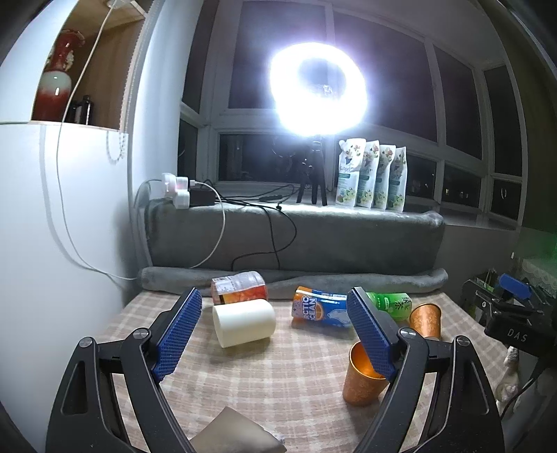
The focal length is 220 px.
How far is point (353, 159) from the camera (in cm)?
61.4
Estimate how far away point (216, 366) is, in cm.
27.2
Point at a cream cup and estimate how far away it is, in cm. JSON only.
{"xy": [243, 322], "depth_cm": 30.7}
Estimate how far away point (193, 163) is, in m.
1.075
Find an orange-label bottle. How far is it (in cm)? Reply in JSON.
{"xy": [238, 287], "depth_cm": 37.8}
